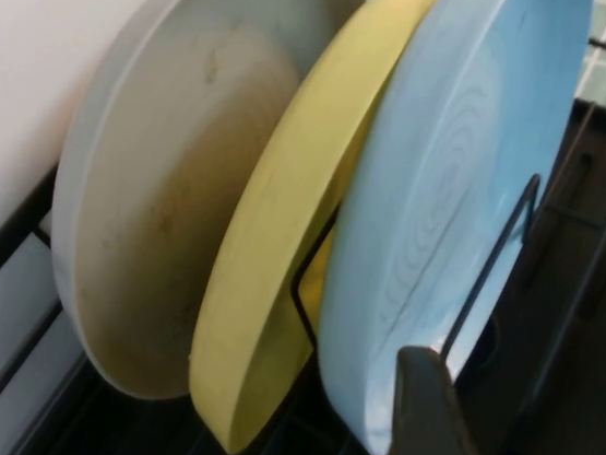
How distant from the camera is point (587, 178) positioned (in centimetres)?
37.8

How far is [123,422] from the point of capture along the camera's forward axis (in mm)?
323

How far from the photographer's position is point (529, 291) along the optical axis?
34.6 cm

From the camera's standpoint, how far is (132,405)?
0.33 meters

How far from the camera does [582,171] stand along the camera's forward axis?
381mm

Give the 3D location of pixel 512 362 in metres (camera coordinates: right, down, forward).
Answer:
(0.102, 0.066, 0.326)

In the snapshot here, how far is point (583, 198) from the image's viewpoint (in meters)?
0.37

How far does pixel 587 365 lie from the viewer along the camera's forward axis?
0.32 m

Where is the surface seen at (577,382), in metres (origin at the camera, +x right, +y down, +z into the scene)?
(0.130, 0.073, 0.318)

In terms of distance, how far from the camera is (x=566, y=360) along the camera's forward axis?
324mm

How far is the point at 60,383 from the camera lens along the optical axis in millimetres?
335
